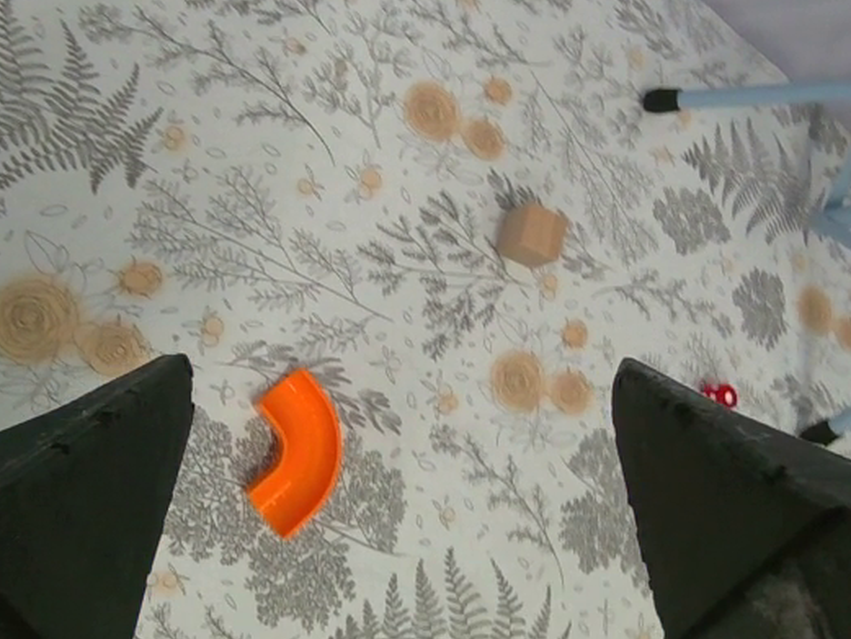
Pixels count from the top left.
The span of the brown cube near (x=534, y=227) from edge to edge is 1.5 inches.
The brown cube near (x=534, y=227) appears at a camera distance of 17.3 inches.
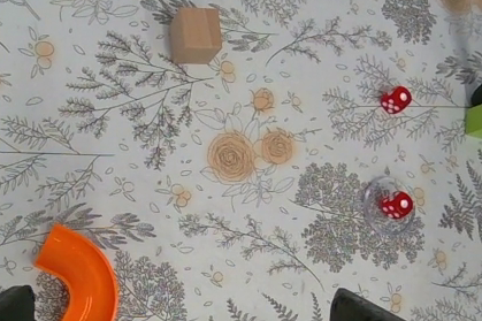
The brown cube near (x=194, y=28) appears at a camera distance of 13.9 inches.
